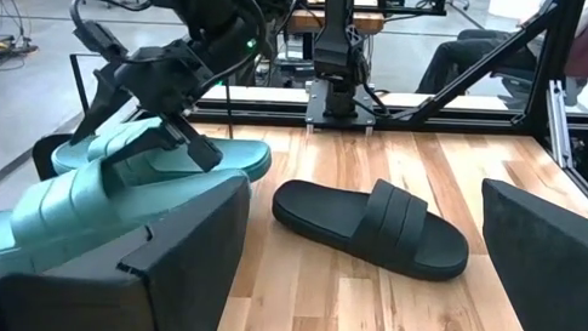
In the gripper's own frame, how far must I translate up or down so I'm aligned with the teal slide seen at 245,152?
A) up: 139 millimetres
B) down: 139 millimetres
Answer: B
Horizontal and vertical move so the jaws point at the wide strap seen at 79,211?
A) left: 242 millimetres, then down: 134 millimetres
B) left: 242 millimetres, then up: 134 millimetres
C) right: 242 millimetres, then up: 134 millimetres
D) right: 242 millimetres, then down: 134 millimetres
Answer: A
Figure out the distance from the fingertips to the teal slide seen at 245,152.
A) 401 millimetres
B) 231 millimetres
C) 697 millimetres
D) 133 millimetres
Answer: A
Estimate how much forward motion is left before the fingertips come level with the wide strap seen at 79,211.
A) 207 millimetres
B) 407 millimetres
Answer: A
